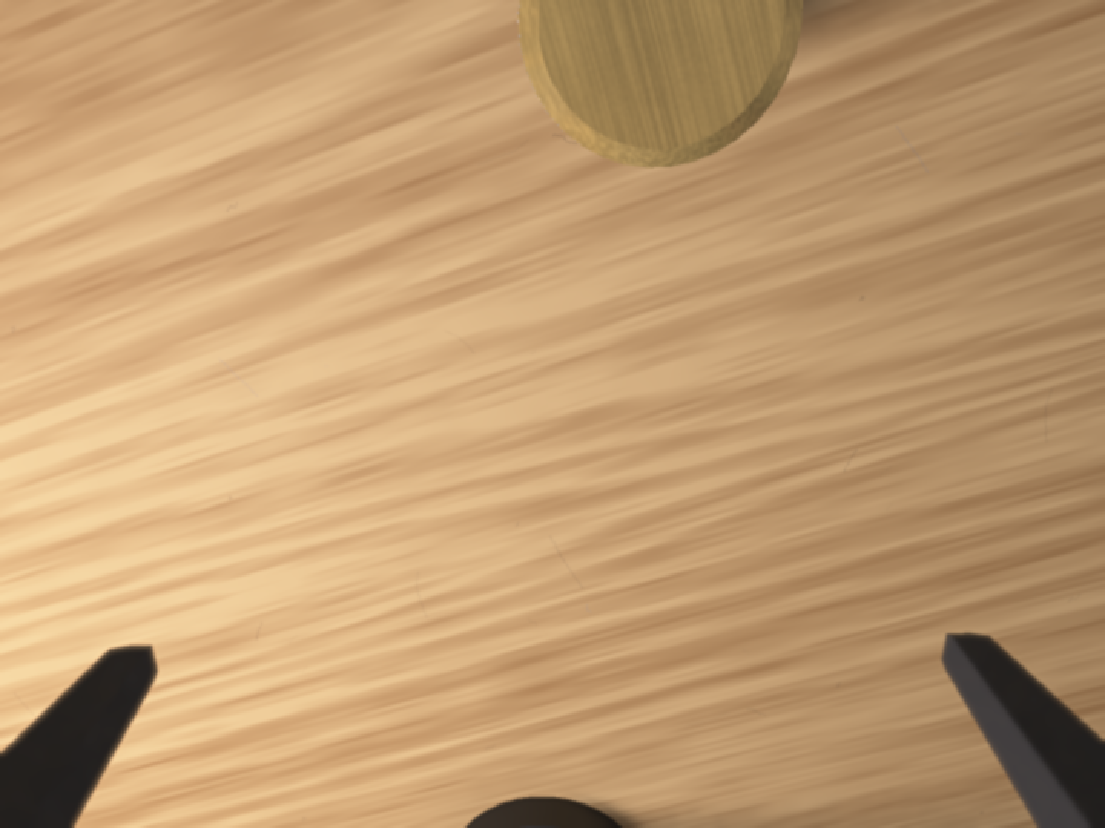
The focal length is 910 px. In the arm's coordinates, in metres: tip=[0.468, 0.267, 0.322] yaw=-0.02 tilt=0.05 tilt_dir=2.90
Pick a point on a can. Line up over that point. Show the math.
Can: at (657, 71)
Going straight down, the gripper lands at: (574, 240)
Offset right in the image ≈ 0.017 m
Offset up in the image ≈ 0.059 m
Image right, in the arm's axes = (cos(yaw), sin(yaw)) = (cos(-0.02), sin(-0.02)) = (1.000, -0.020)
Image up, in the arm's axes = (-sin(yaw), cos(yaw)) = (0.020, 1.000)
Move = offset right × image right + offset up × image up = 0.017 × (1.000, -0.020) + 0.059 × (0.020, 1.000) = (0.018, 0.059) m
New position = tip + move = (0.468, 0.267) + (0.018, 0.059) = (0.486, 0.326) m
Length of the move = √(0.018² + 0.059²) = 0.062 m
Already lined up (within 0.02 m)? 0.062 ≥ 0.02, so no
